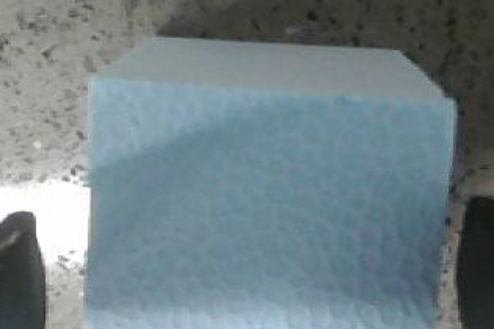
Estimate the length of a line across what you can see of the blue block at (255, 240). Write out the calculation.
Actual span ≈ 5.8 cm
Edges: (91, 232), (439, 251)
Apparent span = sqrt((439 - 91)^2 + (251 - 232)^2) = 349 px
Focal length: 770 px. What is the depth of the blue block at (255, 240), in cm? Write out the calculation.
Distance = focal length * actual span / apparent span = 770 * 5.8 / 349 = 12.8 cm
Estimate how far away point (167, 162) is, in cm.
12.9
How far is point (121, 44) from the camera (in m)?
0.189
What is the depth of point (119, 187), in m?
0.130
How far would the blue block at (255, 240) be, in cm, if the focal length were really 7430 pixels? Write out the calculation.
Distance = focal length * actual span / apparent span = 7430 * 5.8 / 349 = 123.5 cm
